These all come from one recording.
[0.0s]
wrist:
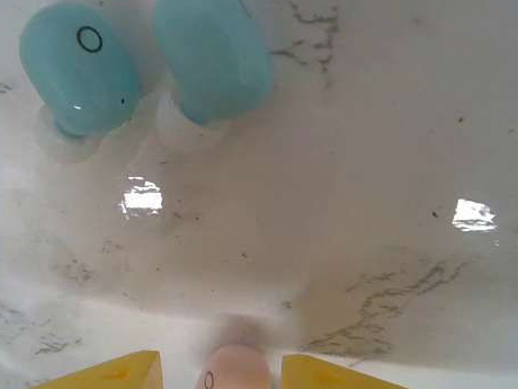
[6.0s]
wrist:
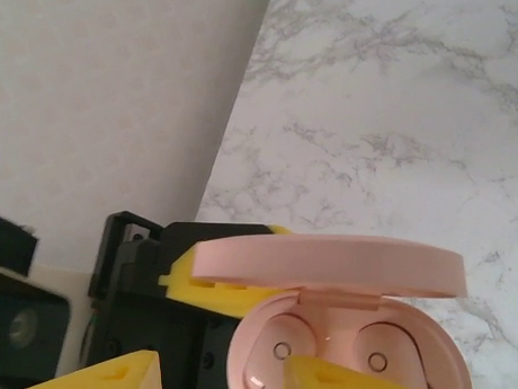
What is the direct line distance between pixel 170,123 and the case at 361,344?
69.0 centimeters
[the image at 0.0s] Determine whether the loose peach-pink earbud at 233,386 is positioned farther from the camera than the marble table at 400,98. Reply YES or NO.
YES
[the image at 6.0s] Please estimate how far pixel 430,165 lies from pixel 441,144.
2.3 centimeters
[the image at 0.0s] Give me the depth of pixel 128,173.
8.7 centimeters
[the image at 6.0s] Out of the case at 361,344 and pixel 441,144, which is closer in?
the case at 361,344
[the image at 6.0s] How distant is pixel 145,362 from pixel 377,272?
4.6 centimeters
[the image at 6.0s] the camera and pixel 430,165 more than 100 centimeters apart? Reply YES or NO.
NO
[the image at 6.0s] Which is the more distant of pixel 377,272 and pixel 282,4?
pixel 282,4
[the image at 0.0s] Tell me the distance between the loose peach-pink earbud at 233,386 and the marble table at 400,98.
6.7 centimeters
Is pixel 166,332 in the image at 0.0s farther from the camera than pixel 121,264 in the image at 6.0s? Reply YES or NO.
NO
